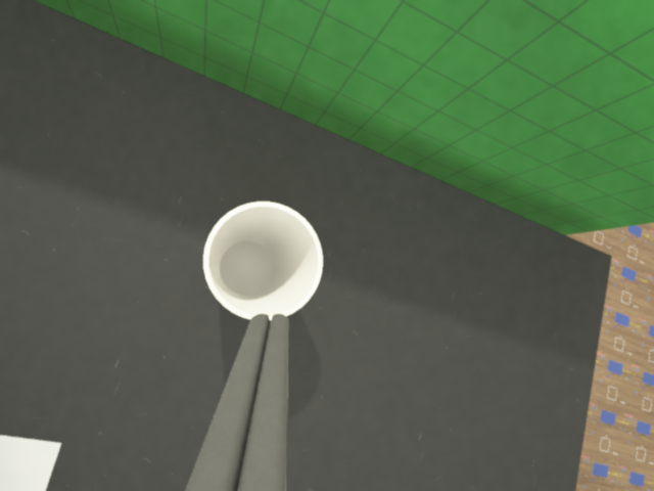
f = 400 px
The cup at (263, 260) is at a depth of thirty-eight centimetres.
Of the point at (217, 386) and the point at (291, 96), the one sitting further away is the point at (291, 96).
The point at (292, 88) lies at roughly forty-five centimetres from the camera.
